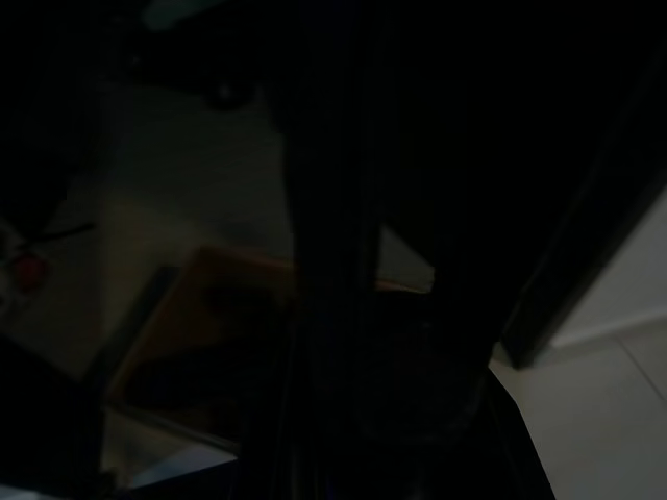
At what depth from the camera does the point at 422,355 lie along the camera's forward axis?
2.56 inches

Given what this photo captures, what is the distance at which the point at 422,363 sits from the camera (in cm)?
6.5

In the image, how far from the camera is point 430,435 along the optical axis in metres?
0.063

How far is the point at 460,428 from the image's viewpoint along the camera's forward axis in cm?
6.4
